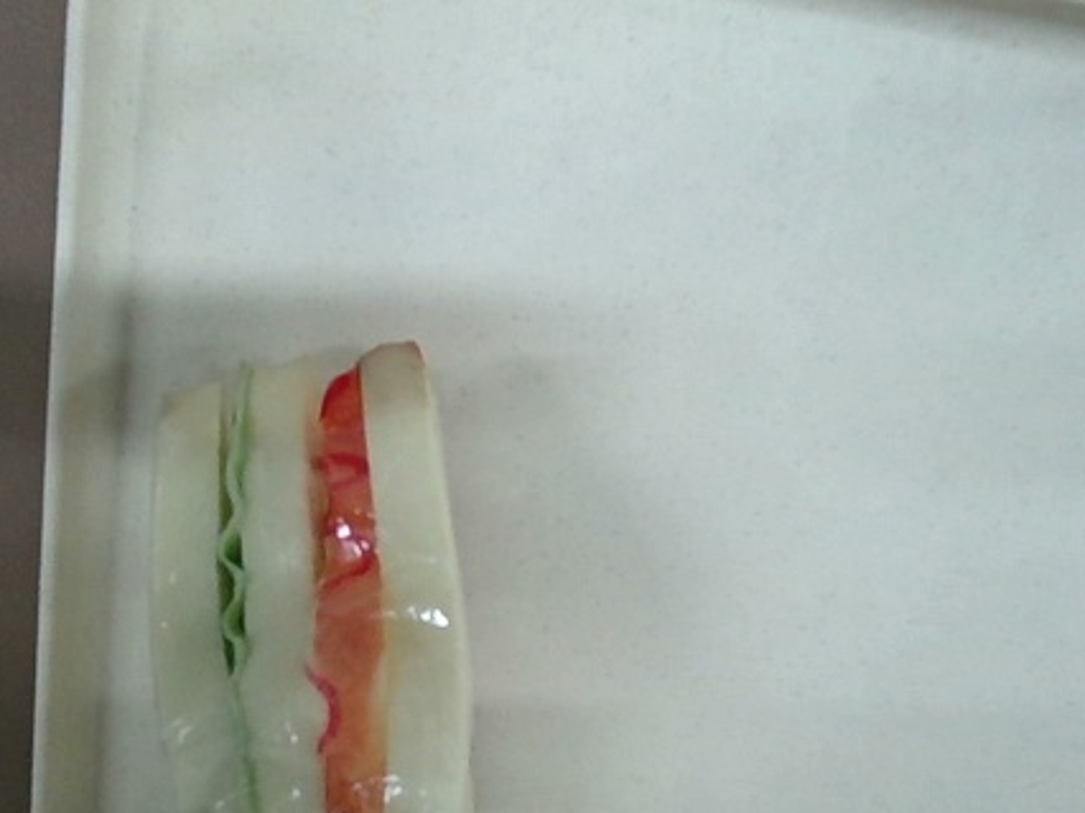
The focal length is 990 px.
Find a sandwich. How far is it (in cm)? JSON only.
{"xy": [312, 646], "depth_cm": 13.2}
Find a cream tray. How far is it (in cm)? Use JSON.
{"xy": [783, 263], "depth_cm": 19.6}
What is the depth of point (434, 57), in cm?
18.5
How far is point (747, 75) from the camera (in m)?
0.186
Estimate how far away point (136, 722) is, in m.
0.223
